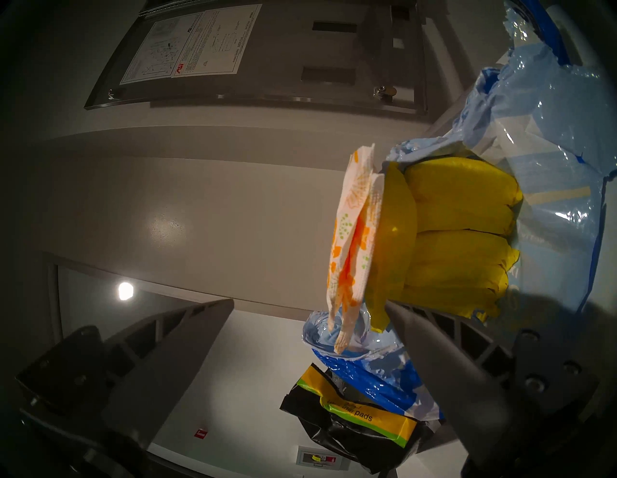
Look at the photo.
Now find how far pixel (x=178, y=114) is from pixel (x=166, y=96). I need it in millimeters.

93 millimeters

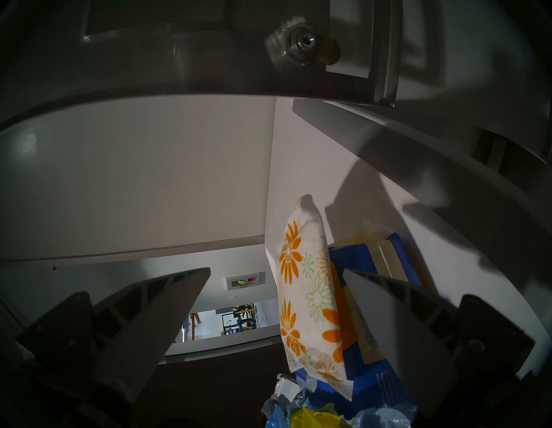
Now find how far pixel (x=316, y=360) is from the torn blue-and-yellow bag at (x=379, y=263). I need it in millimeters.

74 millimeters

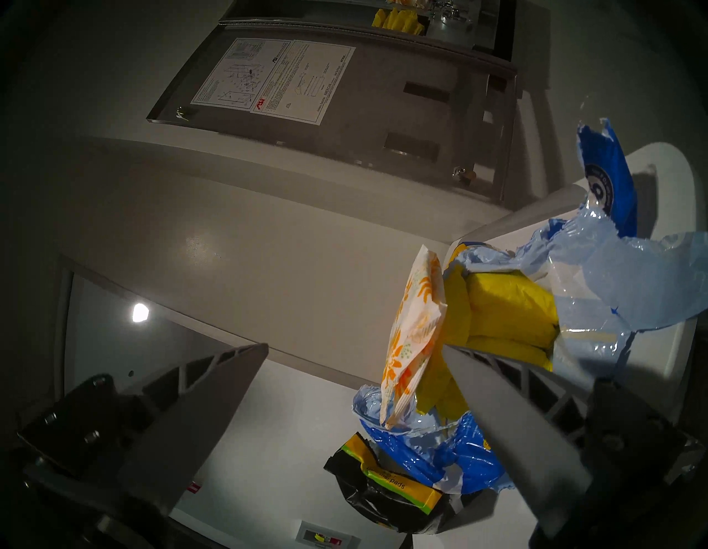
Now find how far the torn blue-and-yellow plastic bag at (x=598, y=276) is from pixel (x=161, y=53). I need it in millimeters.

977 millimeters

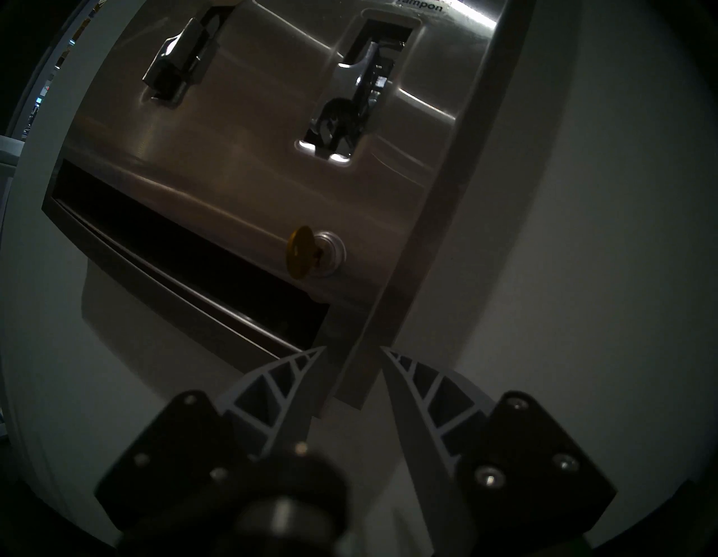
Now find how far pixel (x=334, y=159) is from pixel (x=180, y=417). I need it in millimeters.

135 millimeters

